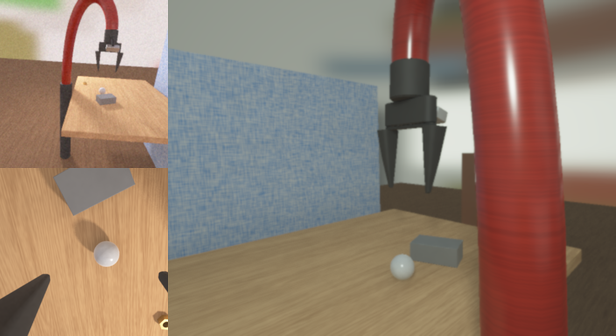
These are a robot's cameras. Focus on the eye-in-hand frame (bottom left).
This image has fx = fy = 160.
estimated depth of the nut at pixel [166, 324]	0.336 metres
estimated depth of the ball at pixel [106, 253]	0.250 metres
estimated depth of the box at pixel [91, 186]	0.223 metres
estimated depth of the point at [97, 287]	0.319 metres
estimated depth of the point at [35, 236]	0.289 metres
